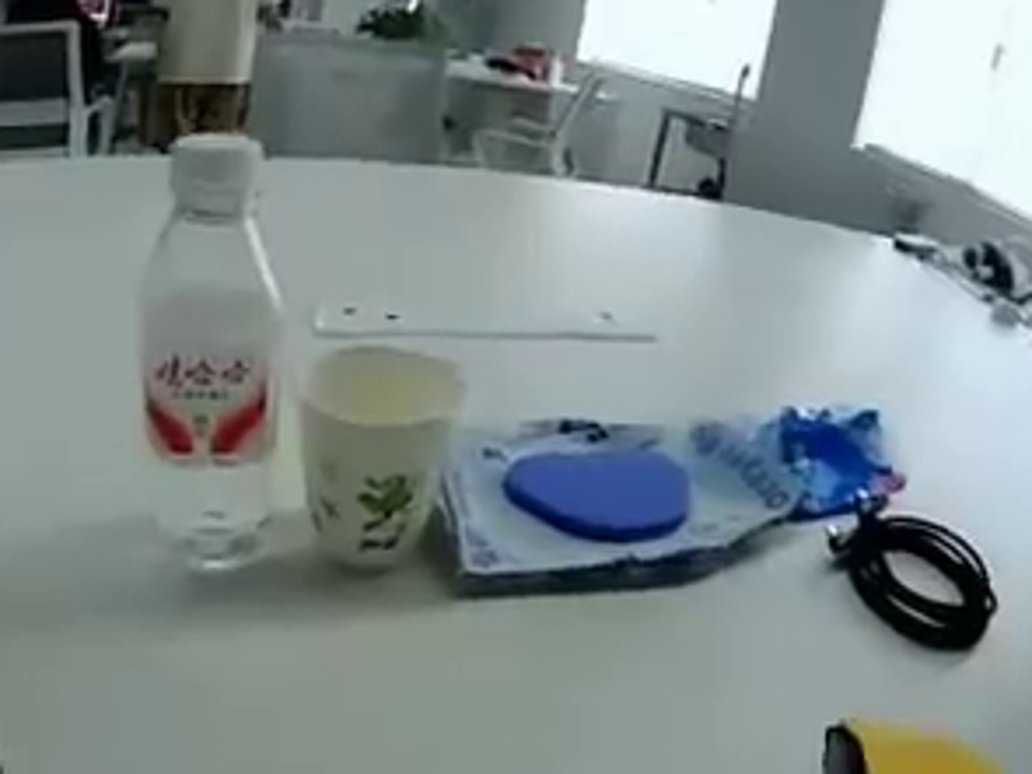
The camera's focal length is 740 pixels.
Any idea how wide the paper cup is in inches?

2.2 in

